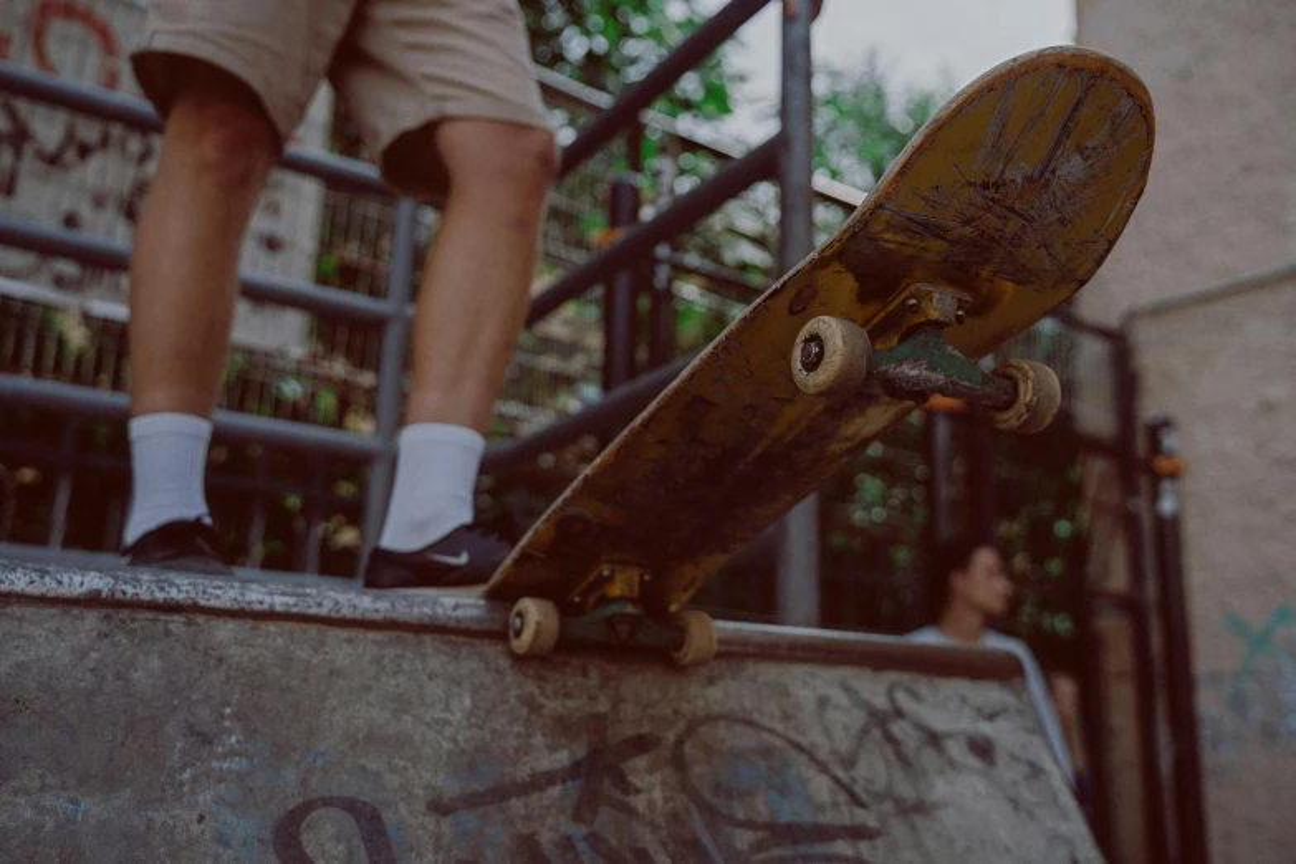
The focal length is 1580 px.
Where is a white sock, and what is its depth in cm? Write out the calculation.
Position in the image: (166, 470)
Endpoints: (151, 530), (177, 414)
Size in the image = √((177 − 151)² + (530 − 414)²) = 119 px
Actual size ≈ 11.4 cm
Depth = focal length × actual size ÷ size in the image = 1580 × 11.4 ÷ 119 = 151.4 cm
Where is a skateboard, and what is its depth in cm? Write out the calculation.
Position in the image: (848, 351)
Endpoints: (515, 649), (1141, 83)
Size in the image = √((1141 − 515)² + (649 − 83)²) = 844 px
Actual size ≈ 68.7 cm
Depth = focal length × actual size ÷ size in the image = 1580 × 68.7 ÷ 844 = 128.6 cm
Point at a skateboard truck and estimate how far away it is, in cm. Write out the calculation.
Position in the image: (921, 363)
Endpoints: (798, 336), (1060, 393)
Size in the image = √((1060 − 798)² + (393 − 336)²) = 268 px
Actual size ≈ 21.0 cm
Depth = focal length × actual size ÷ size in the image = 1580 × 21.0 ÷ 268 = 123.8 cm
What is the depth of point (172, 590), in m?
1.272
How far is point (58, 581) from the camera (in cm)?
122.8
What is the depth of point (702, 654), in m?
1.447
